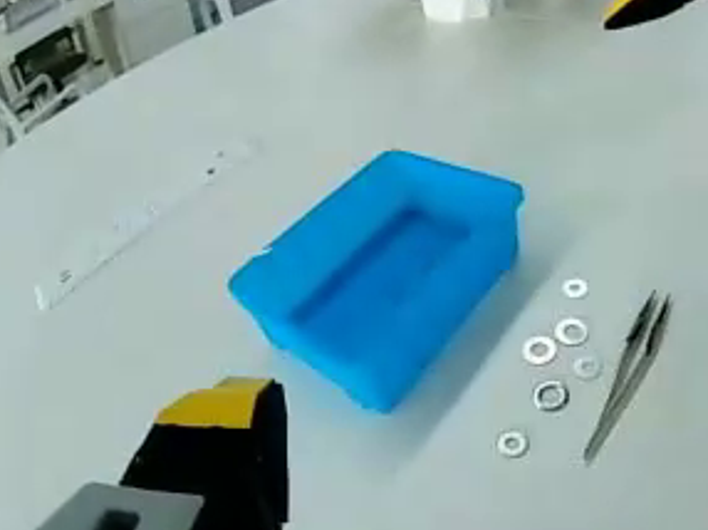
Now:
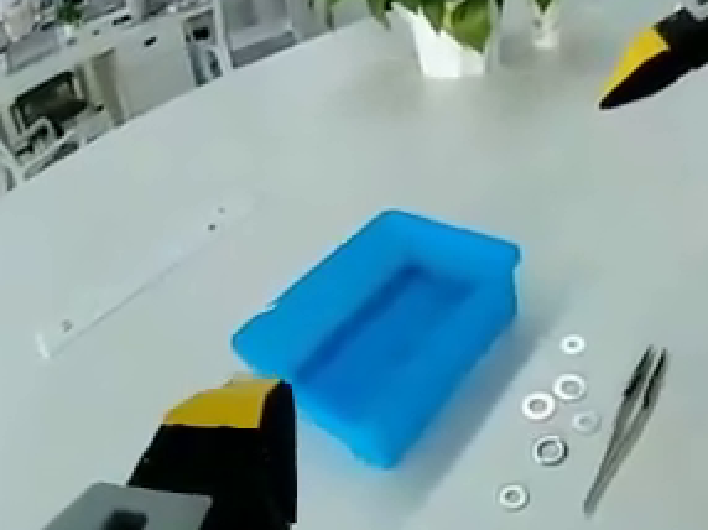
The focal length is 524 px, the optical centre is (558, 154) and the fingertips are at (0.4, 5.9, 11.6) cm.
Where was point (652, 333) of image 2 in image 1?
[655, 277]
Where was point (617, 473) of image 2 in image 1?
[618, 421]
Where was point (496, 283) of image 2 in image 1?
[498, 224]
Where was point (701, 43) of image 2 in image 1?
out of view
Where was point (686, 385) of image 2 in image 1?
[690, 331]
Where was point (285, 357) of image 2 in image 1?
[282, 299]
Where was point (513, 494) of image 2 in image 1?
[513, 440]
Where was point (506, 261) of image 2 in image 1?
[508, 201]
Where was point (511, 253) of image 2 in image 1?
[513, 194]
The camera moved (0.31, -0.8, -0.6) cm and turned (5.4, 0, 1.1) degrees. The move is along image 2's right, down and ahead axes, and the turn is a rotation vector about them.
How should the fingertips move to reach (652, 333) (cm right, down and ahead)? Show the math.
Match in image 1: (655, 277)
Lens distortion: small
Without the rotation = (655, 277) rotated by (-5.4, 0, -1.1) degrees = (661, 328)
Disparity in x = 661 − 652 = 9 px, too small to triangulate
Estimated depth ≈ 33.0 cm
Right of the camera ≈ 6.2 cm
Down from the camera ≈ 11.9 cm
From the fingertips = (right, down, depth) − fingertips = (6.2, 11.9, 33.0) − (0.4, 5.9, 11.6) = (5.8, 6.0, 21.4) cm
Between the fingers? no
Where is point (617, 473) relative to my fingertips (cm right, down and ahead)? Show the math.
Match in image 1: (618, 421)
Lens distortion: too large to triangulate
Estimated depth ≈ 23.9 cm
Right of the camera ≈ 3.1 cm
Down from the camera ≈ 16.9 cm
From the fingertips = (right, down, depth) − fingertips = (3.1, 16.9, 23.9) − (0.4, 5.9, 11.6) = (2.7, 11.0, 12.3) cm
Between the fingers? no
